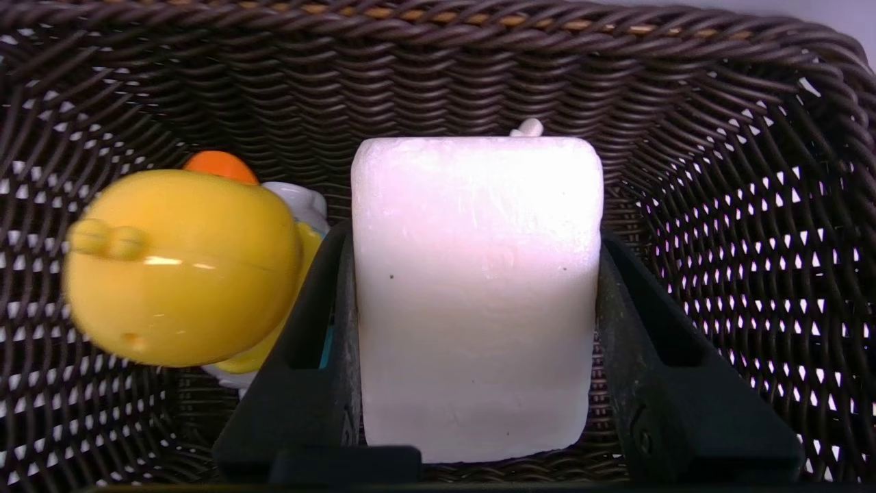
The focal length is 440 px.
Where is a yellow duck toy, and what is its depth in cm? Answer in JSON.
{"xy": [193, 248], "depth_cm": 10.0}
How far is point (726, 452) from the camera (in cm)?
9.0
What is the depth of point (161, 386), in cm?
20.0
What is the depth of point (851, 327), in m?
0.139
